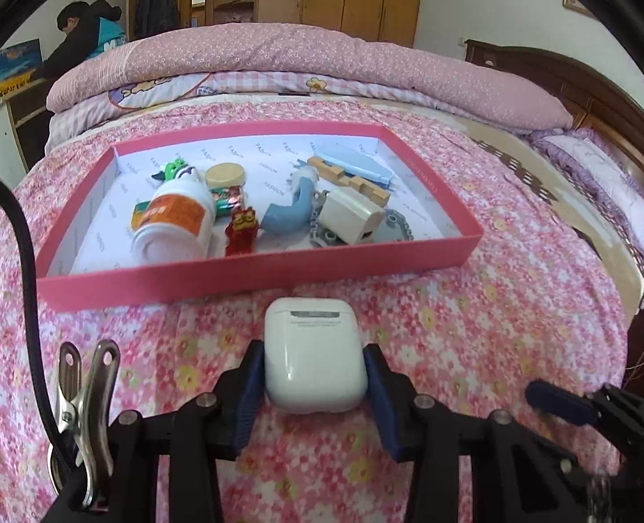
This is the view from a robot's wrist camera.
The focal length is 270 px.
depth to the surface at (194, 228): 117 millimeters
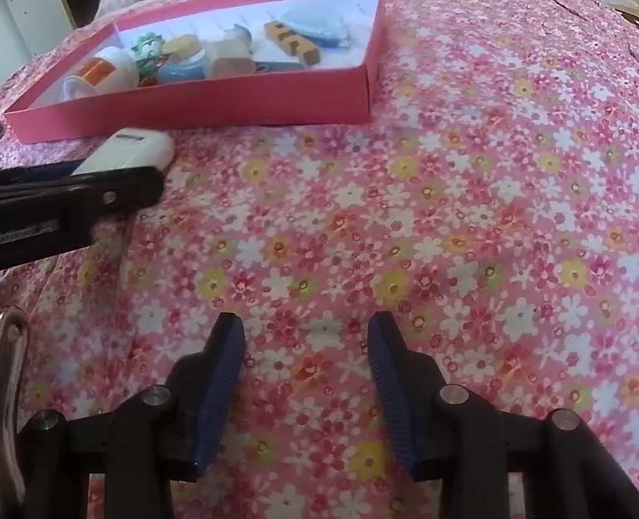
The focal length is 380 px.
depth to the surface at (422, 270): 134 millimeters
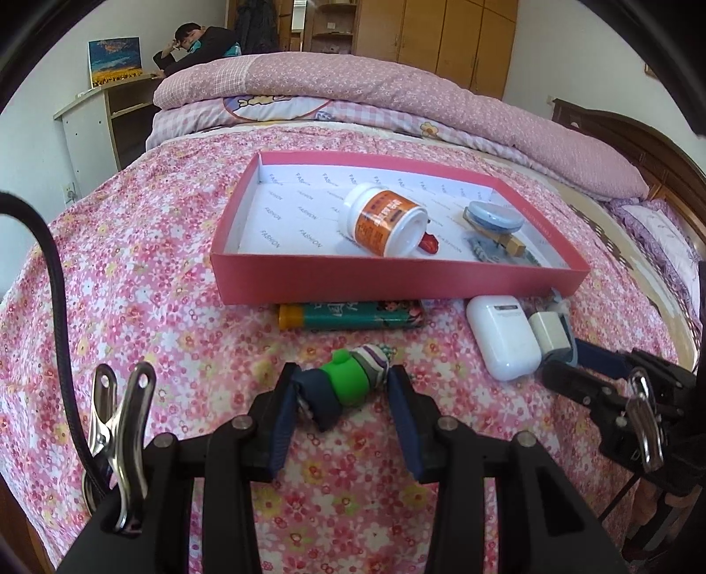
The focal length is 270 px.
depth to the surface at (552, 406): 121 millimeters
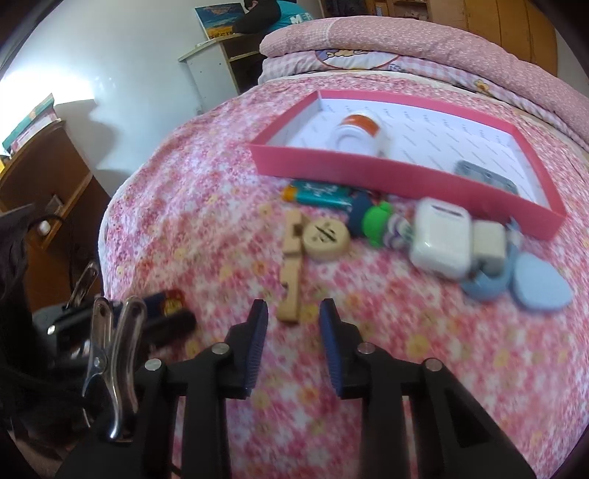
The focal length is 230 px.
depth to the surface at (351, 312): 124 millimeters
